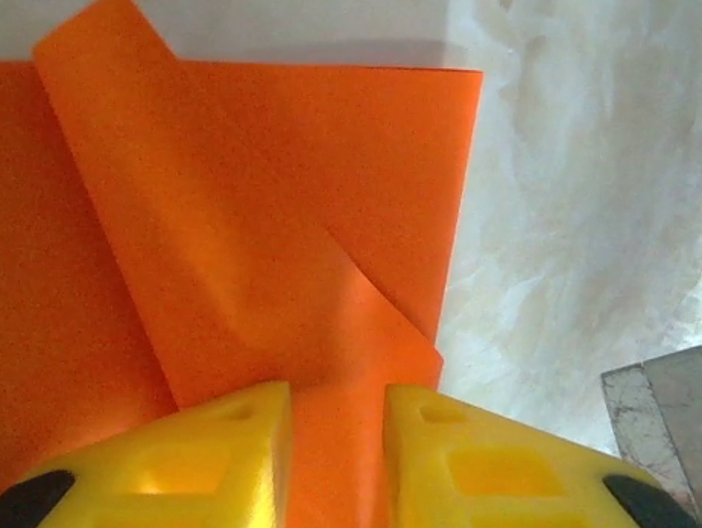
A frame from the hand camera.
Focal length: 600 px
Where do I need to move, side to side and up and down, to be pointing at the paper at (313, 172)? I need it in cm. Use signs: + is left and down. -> 0.4, -3.7
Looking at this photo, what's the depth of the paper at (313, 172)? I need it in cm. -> 8.7
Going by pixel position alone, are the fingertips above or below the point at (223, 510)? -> above
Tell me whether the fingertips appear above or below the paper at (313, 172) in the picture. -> below
